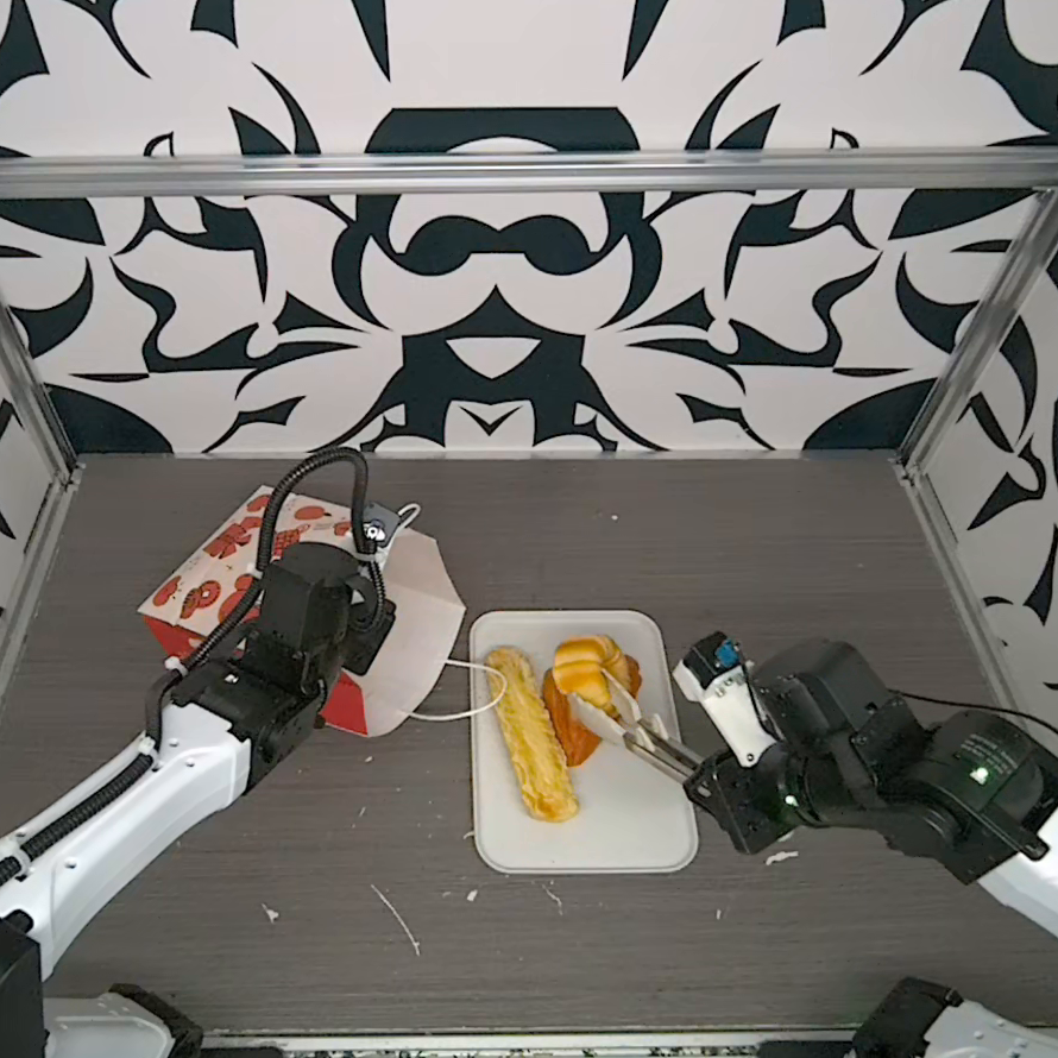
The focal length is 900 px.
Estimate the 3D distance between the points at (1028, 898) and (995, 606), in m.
0.75
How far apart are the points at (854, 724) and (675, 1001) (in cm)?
40.9
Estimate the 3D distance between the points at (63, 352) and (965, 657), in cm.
116.1
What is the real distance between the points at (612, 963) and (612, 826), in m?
0.12
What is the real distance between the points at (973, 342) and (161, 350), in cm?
101.4
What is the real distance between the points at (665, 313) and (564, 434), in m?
0.22
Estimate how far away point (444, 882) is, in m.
0.87
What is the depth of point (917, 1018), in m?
0.66
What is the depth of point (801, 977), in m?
0.82
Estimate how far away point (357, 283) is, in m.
1.08
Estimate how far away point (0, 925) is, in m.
0.43
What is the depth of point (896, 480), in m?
1.23
